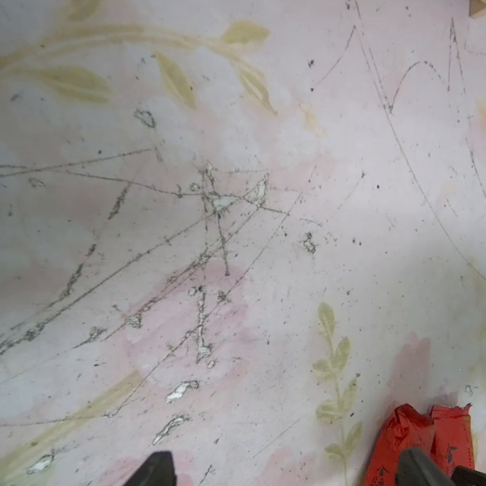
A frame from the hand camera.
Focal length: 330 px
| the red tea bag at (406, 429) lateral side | right |
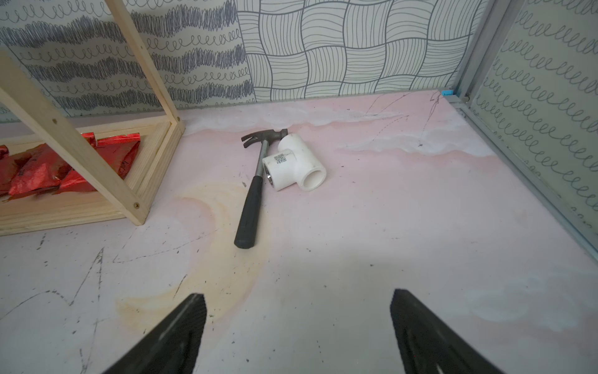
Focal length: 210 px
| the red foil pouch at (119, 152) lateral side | left |
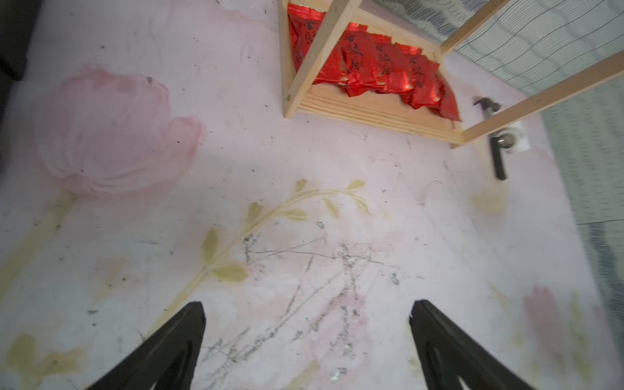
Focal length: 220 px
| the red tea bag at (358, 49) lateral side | right |
